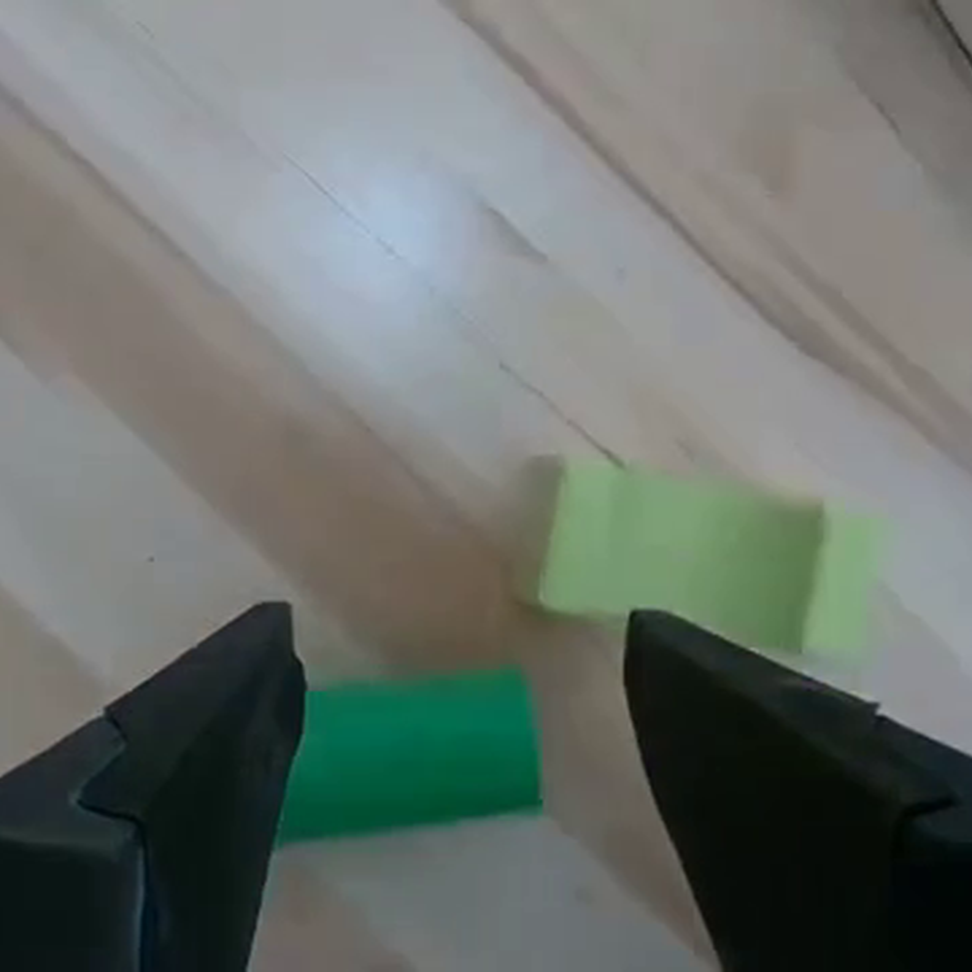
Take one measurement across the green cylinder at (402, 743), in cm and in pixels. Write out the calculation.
Physical size ≈ 2.6 cm
Endpoints: (396, 685), (412, 824)
Size in the image = √((412 − 396)² + (824 − 685)²) = 140 px
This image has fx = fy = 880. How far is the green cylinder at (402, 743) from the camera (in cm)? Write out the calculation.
Distance = focal length × physical size / size in the image = 880 × 2.6 / 140 = 16.3 cm
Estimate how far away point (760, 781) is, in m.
0.073
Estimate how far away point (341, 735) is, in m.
0.163
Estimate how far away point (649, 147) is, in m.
0.187
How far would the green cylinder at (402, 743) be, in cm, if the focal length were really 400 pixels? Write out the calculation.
Distance = focal length × physical size / size in the image = 400 × 2.6 / 140 = 7.4 cm
